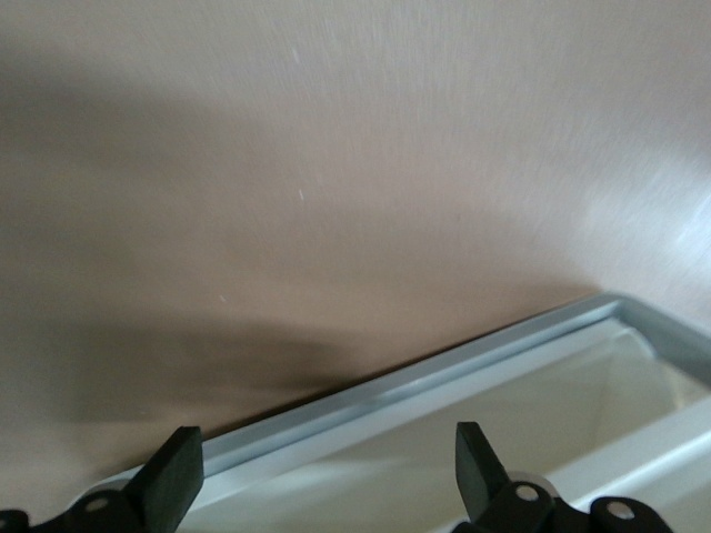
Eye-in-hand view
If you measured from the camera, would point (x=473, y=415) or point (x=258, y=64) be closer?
point (x=258, y=64)
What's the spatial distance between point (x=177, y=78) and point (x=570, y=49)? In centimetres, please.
14.2 cm
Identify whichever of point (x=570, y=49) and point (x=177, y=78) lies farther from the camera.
point (x=570, y=49)
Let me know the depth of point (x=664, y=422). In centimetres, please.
17.0 cm
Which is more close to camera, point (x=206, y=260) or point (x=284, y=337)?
point (x=206, y=260)
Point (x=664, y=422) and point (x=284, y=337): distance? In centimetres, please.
15.6 cm
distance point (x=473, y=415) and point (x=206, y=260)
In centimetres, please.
13.8 cm
